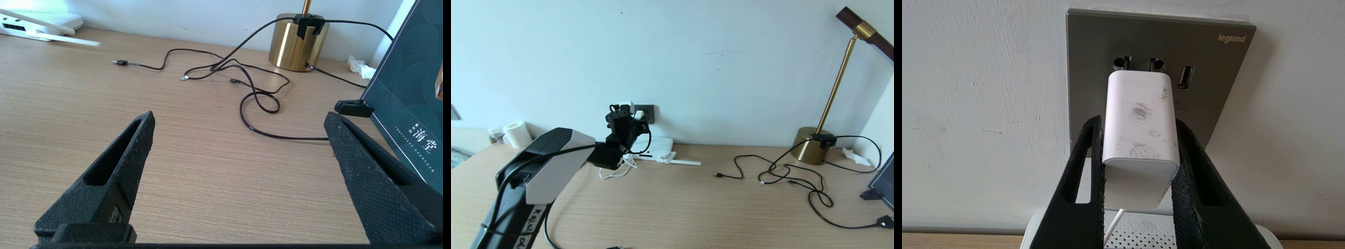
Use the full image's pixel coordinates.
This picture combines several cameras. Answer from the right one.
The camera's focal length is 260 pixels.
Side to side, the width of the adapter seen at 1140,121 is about 2.9 centimetres.
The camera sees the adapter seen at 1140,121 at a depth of 10.8 centimetres.
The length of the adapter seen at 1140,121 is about 6.7 centimetres.
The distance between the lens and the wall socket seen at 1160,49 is 12.6 centimetres.
